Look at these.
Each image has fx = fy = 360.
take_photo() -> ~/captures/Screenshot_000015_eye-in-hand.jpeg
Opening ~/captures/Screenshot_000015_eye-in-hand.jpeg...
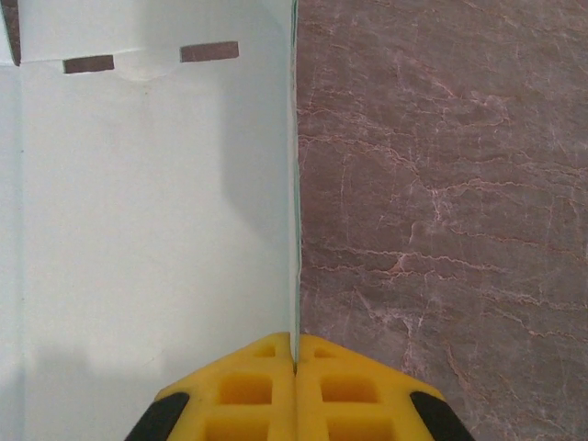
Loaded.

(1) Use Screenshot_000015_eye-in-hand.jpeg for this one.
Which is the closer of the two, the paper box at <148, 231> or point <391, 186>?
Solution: the paper box at <148, 231>
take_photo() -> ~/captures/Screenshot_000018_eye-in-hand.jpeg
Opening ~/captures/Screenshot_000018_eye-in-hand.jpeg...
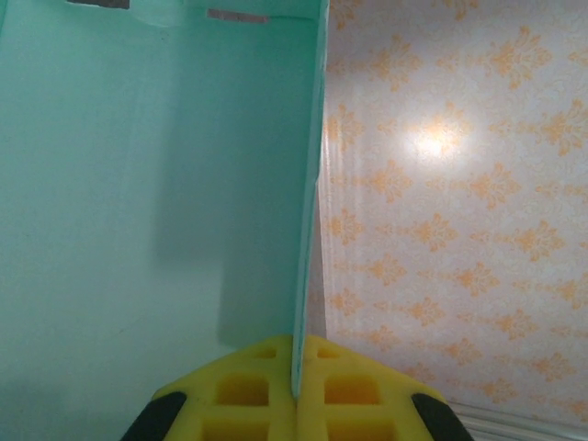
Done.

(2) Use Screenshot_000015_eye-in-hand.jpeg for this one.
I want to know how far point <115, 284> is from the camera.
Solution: about 5.3in
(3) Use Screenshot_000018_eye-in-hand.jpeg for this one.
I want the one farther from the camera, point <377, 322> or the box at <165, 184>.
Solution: point <377, 322>
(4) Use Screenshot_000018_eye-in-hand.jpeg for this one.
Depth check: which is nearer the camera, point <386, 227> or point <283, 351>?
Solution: point <283, 351>
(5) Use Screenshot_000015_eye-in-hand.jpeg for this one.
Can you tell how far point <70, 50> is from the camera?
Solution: about 5.7in
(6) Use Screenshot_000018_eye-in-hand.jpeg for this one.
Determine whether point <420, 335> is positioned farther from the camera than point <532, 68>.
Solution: yes
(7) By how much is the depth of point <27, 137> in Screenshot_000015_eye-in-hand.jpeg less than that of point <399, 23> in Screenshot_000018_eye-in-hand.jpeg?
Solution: 9.6in
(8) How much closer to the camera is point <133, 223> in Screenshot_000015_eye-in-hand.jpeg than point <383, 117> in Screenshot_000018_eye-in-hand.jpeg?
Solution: 11.6in
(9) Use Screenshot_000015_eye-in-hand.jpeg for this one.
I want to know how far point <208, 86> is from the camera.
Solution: about 6.0in
